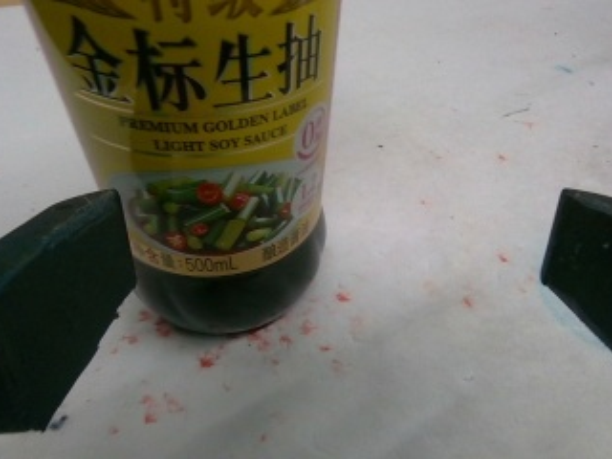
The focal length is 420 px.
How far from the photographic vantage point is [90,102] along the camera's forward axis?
0.260 feet

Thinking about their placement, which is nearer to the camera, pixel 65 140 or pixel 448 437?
pixel 448 437

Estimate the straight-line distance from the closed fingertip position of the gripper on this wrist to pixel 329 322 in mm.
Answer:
49

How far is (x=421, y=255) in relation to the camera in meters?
0.16

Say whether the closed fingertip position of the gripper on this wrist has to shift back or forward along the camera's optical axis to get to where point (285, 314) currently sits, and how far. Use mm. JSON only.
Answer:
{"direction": "forward", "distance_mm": 34}

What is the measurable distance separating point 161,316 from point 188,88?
0.249 ft

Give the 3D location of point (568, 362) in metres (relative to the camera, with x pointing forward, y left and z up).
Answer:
(0.133, -0.087, -0.044)

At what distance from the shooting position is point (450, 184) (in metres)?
0.19

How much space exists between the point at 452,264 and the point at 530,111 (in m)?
0.14

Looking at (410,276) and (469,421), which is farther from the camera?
(410,276)

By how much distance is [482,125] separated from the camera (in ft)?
0.76

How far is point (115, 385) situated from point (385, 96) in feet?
0.68

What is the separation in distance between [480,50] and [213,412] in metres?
0.31

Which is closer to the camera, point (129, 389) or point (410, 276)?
point (129, 389)

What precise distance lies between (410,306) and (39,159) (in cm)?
17.4

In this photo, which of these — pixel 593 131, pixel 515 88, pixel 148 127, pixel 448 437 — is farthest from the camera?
pixel 515 88

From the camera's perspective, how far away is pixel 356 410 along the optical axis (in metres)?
0.12

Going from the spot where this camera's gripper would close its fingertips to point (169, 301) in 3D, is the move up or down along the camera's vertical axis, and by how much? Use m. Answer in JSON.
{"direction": "down", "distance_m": 0.025}

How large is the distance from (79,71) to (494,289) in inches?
5.68

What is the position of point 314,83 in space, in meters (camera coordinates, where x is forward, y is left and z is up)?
(0.087, -0.002, 0.031)

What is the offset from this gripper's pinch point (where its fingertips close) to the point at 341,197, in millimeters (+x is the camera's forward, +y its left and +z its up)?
(76, -8, 9)

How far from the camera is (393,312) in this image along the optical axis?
144mm

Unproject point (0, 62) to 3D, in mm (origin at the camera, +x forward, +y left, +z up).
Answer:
(254, 184, 101)

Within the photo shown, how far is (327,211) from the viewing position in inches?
6.96

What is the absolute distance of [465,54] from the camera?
11.86 inches

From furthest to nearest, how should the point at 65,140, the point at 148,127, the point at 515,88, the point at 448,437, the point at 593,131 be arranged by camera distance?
the point at 515,88 > the point at 593,131 > the point at 65,140 > the point at 448,437 > the point at 148,127

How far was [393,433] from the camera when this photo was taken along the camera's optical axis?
0.12 metres
